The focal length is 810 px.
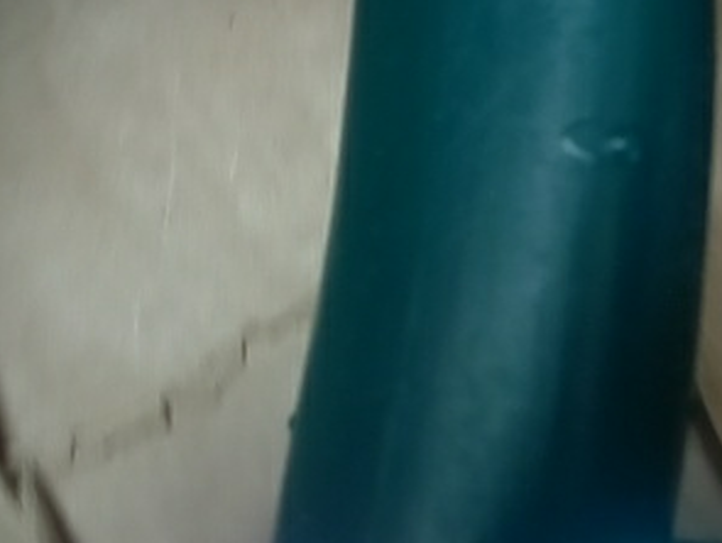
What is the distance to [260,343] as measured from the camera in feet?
0.420

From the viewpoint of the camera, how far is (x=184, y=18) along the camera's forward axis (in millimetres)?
130

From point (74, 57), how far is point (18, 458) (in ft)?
0.211

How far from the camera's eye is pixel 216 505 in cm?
12.7

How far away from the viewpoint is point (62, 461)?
0.129 m

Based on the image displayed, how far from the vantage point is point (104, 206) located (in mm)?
130

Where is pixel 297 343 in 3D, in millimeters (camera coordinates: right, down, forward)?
(-10, 11, 128)

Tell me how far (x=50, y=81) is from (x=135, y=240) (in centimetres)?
2.9

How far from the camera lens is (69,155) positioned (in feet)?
0.429

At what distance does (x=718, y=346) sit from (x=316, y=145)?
2.76 inches

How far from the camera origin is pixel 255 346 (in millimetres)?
128

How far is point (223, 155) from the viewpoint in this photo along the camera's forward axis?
12.9cm

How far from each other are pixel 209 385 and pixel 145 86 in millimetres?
48

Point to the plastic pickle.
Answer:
(512, 304)

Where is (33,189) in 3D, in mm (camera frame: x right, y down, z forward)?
(-52, -13, 131)
